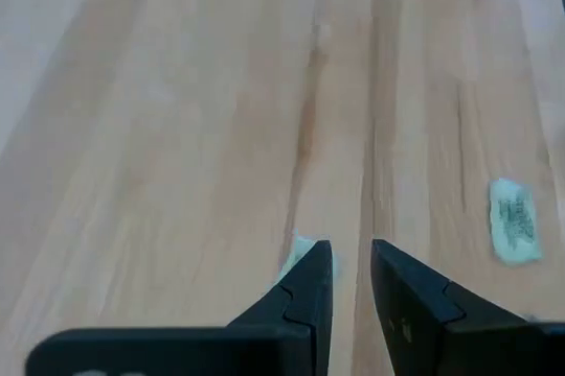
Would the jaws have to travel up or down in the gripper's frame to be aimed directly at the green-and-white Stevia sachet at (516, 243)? Down
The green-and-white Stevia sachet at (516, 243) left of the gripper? No
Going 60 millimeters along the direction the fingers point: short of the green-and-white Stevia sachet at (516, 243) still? Yes
